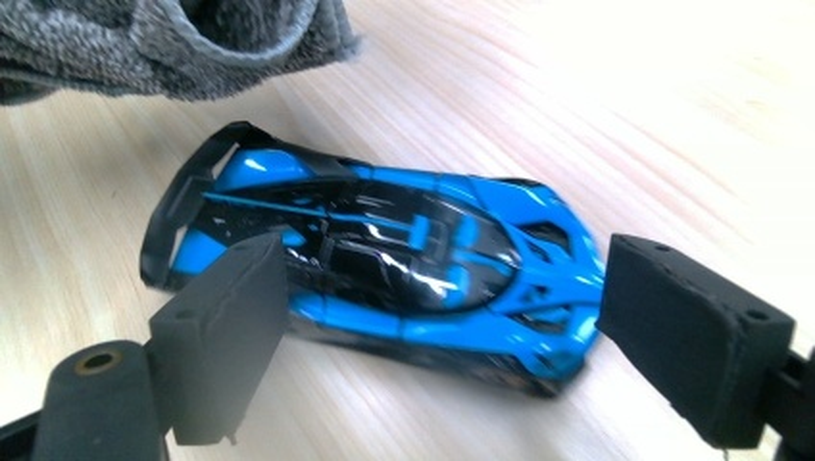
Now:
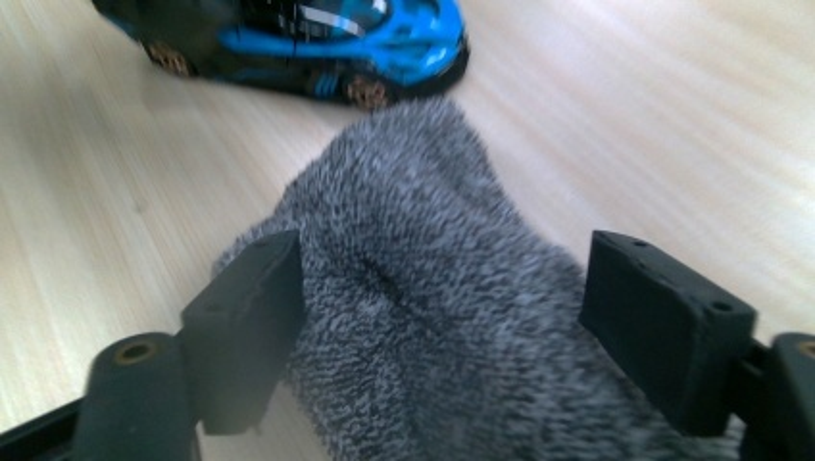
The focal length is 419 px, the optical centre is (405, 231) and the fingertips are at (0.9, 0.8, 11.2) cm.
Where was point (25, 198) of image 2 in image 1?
out of view
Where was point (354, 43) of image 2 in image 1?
[481, 313]
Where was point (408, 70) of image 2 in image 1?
[557, 355]
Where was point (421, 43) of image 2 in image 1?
[560, 305]
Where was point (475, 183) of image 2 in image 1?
out of view
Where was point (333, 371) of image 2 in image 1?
out of view
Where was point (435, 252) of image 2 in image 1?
out of view
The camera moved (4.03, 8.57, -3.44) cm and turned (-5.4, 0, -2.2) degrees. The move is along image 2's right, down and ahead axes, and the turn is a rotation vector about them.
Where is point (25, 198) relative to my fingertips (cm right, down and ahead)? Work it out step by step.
In image 1: out of view, so can't triangulate
Depth ≈ 16.4 cm
Right of the camera = (x − centre x) × depth / focal length = (25 − 405) × 16.4 / 419 = -14.9 cm
Down from the camera = (y − centre y) × depth / focal length = (198 − 231) × 16.4 / 419 = -1.3 cm
Offset = (right, down, depth) − fingertips = (-14.9, -1.3, 16.4) − (0.9, 0.8, 11.2) = (-15.8, -2.1, 5.2) cm
Between the fingers? no
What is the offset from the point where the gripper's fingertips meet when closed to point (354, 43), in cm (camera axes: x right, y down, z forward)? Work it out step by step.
In image 1: (481, 313)
Lens distortion: small
Without the rotation = (481, 313) rotated by (5.4, 0, 2.2) degrees = (478, 275)
Shift in y = 275 − 43 = 232 px
Pixels from centre = 275 − 231 = 44 px
Depth = (focal length × move down − pixels from centre × move ahead) / shift = (419 × 8.57 − 44 × (-3.44)) / 232 = (3590.83 − (-151.36)) / 232 = 3742.19 / 232 = 16.1 cm
Right of the camera = (x − centre x) × depth / focal length = (354 − 405) × 16.1 / 419 = -2.0 cm
Down from the camera = (y − centre y) × depth / focal length = (43 − 231) × 16.1 / 419 = -7.2 cm
Offset = (right, down, depth) − fingertips = (-2.0, -7.2, 16.1) − (0.9, 0.8, 11.2) = (-2.9, -8.0, 4.9) cm
Between the fingers? no
